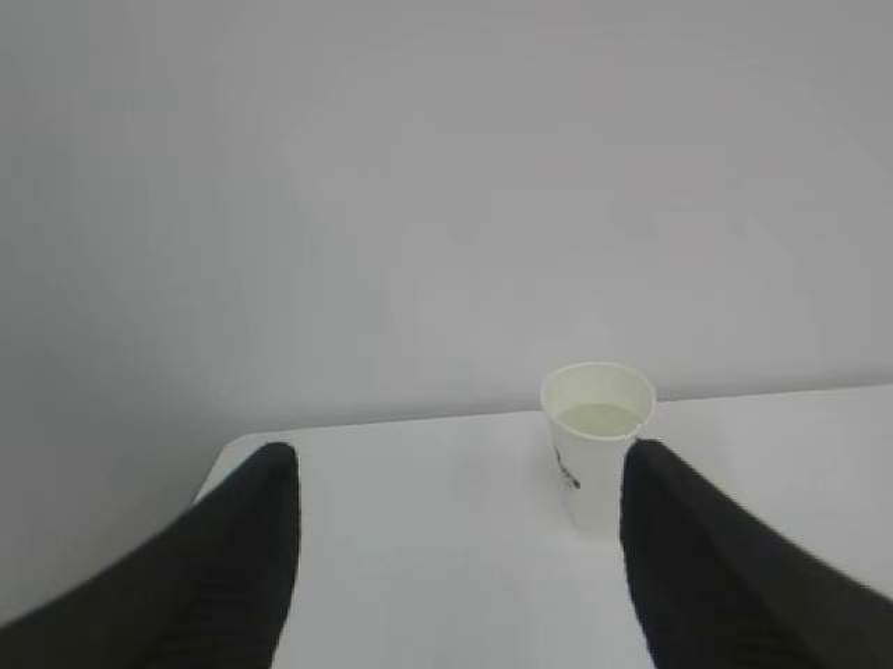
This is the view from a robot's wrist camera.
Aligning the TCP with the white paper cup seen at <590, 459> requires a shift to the right.
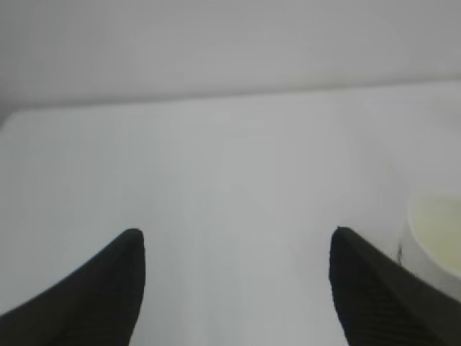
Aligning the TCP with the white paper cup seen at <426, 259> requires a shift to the right.
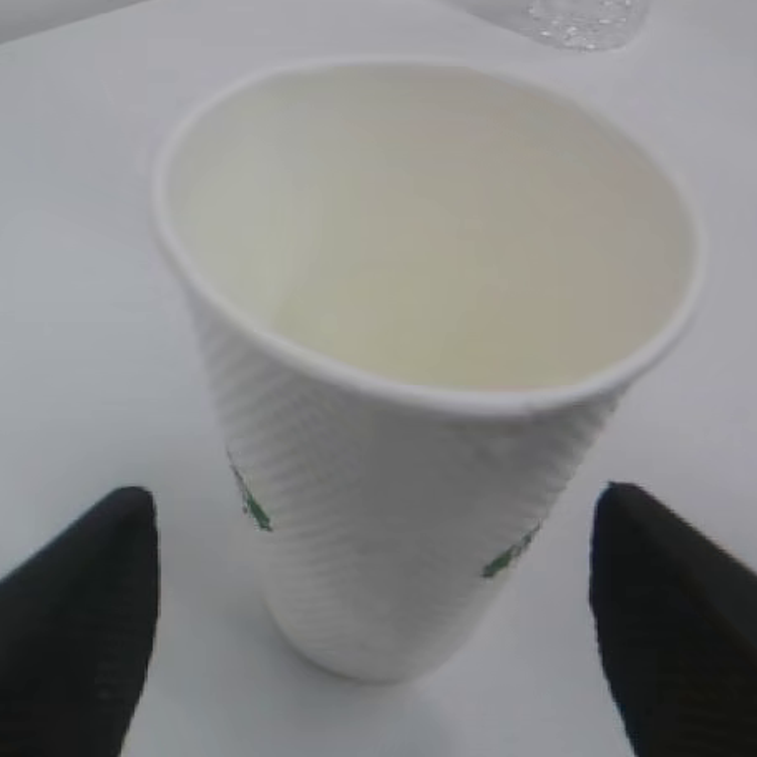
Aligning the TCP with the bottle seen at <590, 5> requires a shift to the right.
